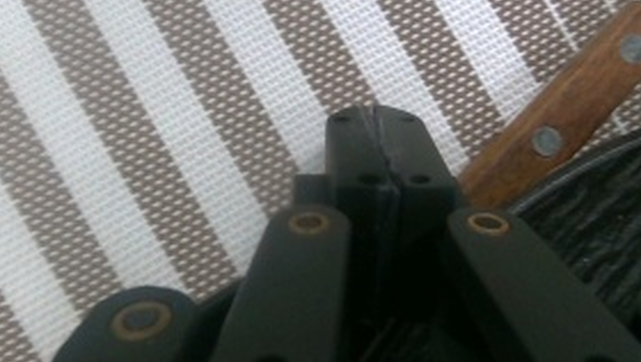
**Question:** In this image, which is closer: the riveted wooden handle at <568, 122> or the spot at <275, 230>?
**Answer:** The spot at <275, 230>, by the look of it.

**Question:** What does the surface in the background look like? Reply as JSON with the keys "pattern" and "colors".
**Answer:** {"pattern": "striped weave", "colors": ["white", "brown"]}

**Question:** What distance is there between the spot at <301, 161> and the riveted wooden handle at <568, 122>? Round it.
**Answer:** They're about 6 centimetres apart.

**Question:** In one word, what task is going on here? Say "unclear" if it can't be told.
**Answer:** Unclear

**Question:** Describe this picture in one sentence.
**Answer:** Black gripper fingers are seen close up over a dark, textured object with a rim, beside a wooden handle with metal rivets on a brown and white striped woven surface.

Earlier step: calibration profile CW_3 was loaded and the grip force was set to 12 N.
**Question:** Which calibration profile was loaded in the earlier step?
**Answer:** The calibration profile loaded was CW_3.

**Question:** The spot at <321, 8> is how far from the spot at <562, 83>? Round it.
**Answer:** I'd say 5 centimetres.

